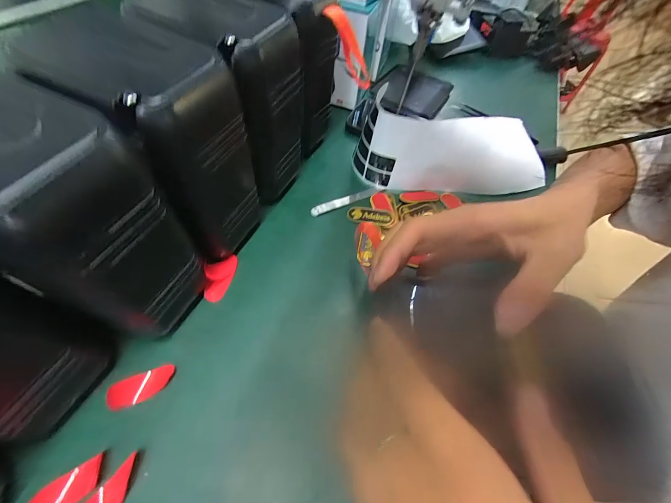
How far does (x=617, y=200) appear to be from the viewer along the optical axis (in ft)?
1.037

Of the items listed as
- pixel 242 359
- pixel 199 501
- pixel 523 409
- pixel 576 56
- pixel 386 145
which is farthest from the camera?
pixel 576 56

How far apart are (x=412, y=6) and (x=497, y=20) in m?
0.431

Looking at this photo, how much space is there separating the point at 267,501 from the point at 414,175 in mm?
304

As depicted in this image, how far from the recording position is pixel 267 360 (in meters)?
0.220

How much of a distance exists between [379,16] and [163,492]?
522mm

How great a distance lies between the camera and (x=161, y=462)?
181mm

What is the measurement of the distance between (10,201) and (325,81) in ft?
0.955

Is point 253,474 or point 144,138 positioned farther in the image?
point 253,474

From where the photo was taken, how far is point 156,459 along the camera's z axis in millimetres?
182

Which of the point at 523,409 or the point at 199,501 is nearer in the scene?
the point at 523,409

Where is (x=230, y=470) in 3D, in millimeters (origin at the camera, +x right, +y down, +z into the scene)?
(-66, 138, 180)

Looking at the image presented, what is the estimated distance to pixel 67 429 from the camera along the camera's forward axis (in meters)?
0.185

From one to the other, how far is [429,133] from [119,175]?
24.4 centimetres

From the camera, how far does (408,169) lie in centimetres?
30.7

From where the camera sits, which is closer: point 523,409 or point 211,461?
point 523,409

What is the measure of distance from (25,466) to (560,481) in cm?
28.9

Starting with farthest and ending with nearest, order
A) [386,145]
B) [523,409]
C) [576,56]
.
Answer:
[576,56]
[386,145]
[523,409]

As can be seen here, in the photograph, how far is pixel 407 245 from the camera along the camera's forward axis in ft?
0.636

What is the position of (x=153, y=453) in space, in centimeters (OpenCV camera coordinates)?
(-11.7, 13.0, 18.4)

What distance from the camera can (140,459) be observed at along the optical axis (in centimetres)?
18.3

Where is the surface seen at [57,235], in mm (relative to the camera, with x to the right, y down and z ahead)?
(-114, -7, 117)

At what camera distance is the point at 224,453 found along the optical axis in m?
0.184
